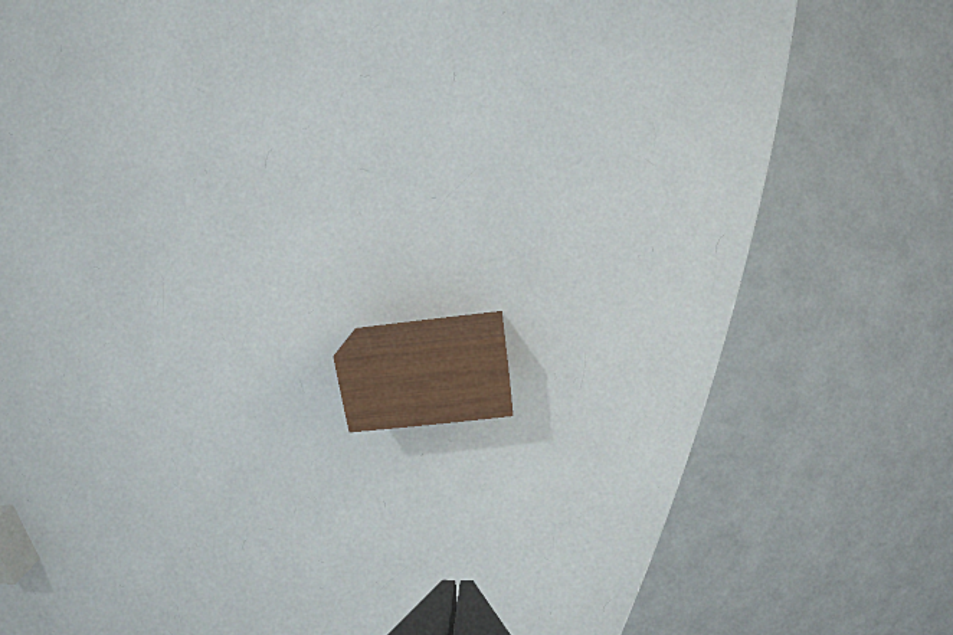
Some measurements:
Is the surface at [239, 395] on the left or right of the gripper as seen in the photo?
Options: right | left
left
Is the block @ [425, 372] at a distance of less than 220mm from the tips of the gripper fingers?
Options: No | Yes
Yes
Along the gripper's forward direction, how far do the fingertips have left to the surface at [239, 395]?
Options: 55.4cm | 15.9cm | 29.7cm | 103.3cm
15.9cm
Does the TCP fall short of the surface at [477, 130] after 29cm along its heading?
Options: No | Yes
No
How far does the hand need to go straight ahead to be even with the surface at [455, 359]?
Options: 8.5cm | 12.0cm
12.0cm
